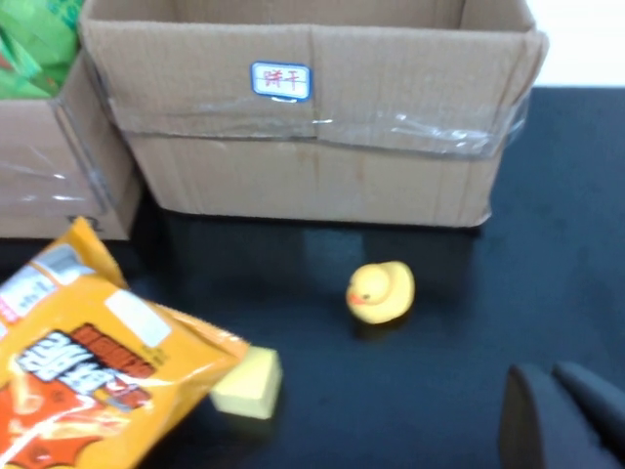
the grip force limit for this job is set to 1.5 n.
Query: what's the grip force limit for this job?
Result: the grip force limit is 1.5 n.
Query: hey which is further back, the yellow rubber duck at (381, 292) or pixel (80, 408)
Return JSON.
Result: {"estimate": "yellow rubber duck at (381, 292)"}
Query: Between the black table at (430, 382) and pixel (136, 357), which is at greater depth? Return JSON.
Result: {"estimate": "black table at (430, 382)"}
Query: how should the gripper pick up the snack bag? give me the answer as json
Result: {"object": "snack bag", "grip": "pinch a sealed edge", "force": "gentle", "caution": "don't squeeze the middle, the contents could get crushed"}
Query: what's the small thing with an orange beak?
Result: a toy rubber duck
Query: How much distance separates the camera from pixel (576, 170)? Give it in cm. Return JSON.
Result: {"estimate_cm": 53.1}
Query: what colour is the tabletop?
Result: the tabletop is black.
